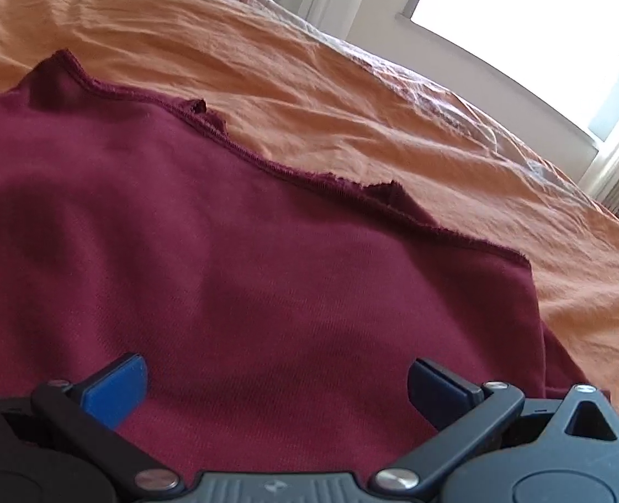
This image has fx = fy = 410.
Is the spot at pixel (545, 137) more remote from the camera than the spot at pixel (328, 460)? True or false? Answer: true
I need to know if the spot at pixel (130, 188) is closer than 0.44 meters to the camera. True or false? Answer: true
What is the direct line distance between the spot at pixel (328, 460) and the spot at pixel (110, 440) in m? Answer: ~0.108 meters
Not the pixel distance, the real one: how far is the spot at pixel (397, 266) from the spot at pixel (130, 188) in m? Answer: ~0.151 meters
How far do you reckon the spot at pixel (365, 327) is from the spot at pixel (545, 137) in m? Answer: ~2.478 meters
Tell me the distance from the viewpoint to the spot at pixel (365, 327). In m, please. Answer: ~0.193 meters
